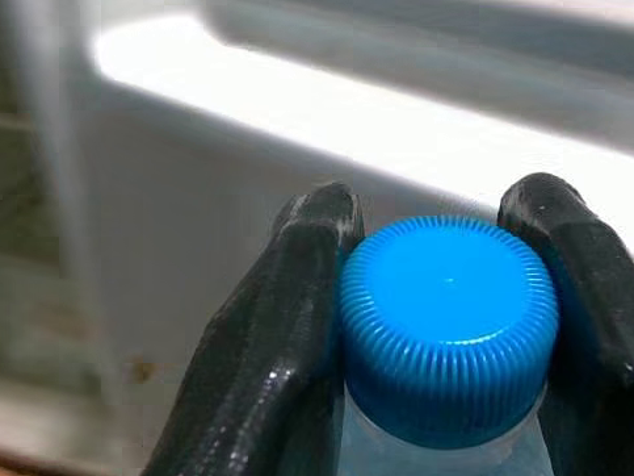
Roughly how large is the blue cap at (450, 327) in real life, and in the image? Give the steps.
True size ≈ 3.1 cm
Endpoints: (442, 217), (459, 447)
Apparent size = sqrt((459 - 442)^2 + (447 - 217)^2) = 231 px
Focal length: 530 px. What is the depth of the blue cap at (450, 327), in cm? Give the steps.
Distance from the camera = focal length * true size / apparent size = 530 * 3.1 / 231 = 7.1 cm
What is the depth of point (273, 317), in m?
0.061
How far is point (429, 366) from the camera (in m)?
0.061
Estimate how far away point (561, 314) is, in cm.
6.8
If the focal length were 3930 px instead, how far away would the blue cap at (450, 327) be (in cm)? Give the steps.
Distance from the camera = focal length * true size / apparent size = 3930 * 3.1 / 231 = 52.7 cm
